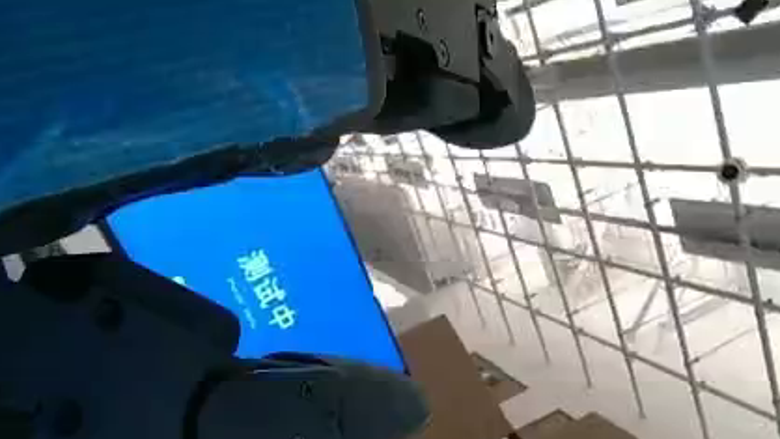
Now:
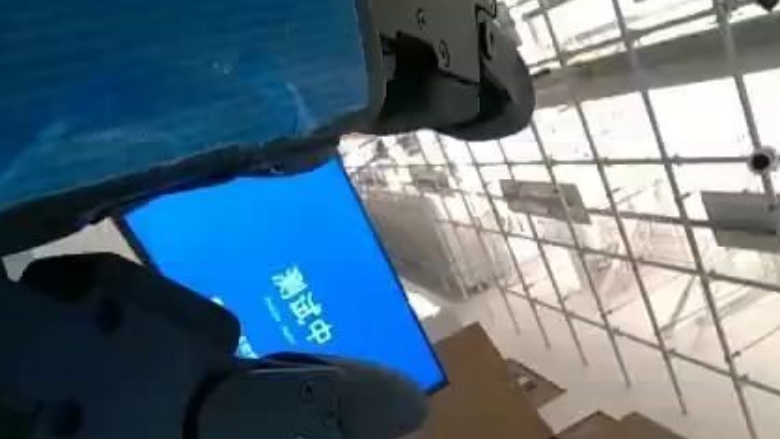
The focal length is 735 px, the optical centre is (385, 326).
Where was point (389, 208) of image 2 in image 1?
[361, 196]
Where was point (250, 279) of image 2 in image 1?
[217, 263]
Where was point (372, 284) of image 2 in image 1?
[339, 272]
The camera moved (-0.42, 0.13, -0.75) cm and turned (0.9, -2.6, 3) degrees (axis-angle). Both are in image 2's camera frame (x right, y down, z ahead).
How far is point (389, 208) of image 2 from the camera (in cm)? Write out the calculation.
In image 1: (361, 196)
Lens distortion: small
With the camera's turn undone = (361, 196) rotated by (-0.9, 2.6, -3) degrees = (388, 209)
Disparity in x = 388 - 389 = -1 px, too small to triangulate
Depth: about 577.6 cm
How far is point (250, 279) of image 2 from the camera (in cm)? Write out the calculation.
In image 1: (217, 263)
Lens distortion: small
With the camera's turn undone = (217, 263) rotated by (-0.9, 2.6, -3) degrees = (249, 283)
Disparity in y = 283 - 279 = 4 px, too small to triangulate
Depth: about 122.0 cm
